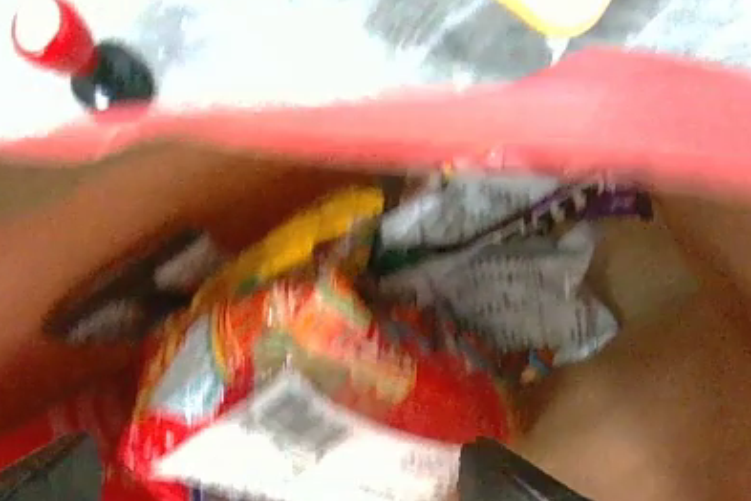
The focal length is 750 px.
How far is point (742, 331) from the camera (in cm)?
29.3
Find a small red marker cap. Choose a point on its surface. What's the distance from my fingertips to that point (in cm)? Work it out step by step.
Where the fingertips would meet: at (291, 447), depth ≈ 14.9 cm
Small red marker cap: at (52, 37), depth ≈ 34.9 cm
Ahead = object depth − fingertip depth = 34.9 − 14.9 = 20.0 cm
Right of the fingertips ≈ -11.6 cm
Down from the fingertips ≈ -16.8 cm
Distance = √(ahead² + right² + down²) = √(20.0² + (-11.6)² + (-16.8)²) = 28.6 cm
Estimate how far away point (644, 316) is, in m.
0.32
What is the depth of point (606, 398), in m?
0.31
